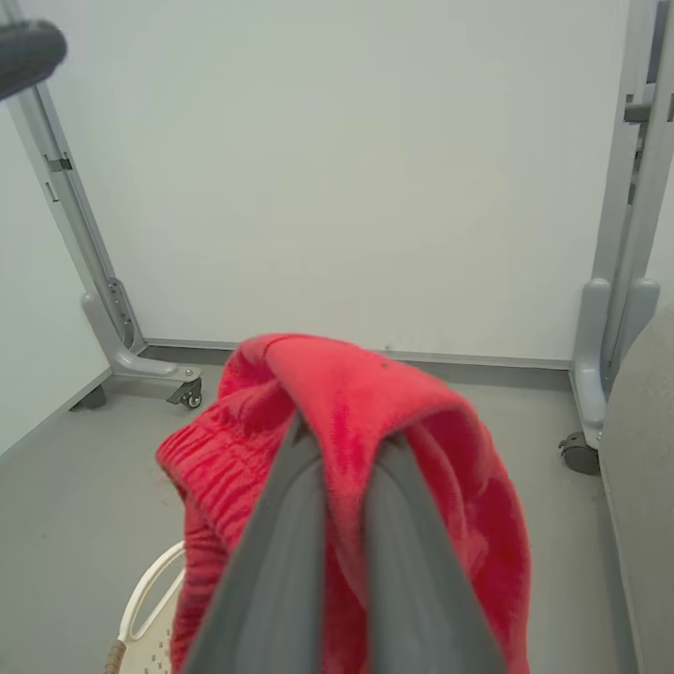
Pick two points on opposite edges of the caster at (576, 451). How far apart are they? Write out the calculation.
Actual span: about 6.6 cm
Endpoints: (566, 438), (595, 475)
Span in the image = sqrt((595 - 566)^2 + (475 - 438)^2) = 47 px
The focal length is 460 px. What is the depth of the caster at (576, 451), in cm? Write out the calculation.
Distance from the camera = focal length * actual span / span in the image = 460 * 6.6 / 47 = 64.6 cm
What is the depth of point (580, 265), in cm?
72.0
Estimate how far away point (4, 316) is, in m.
0.76
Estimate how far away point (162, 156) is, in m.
0.84
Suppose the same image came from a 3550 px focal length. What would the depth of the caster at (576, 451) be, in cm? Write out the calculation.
Distance from the camera = focal length * actual span / span in the image = 3550 * 6.6 / 47 = 498.5 cm
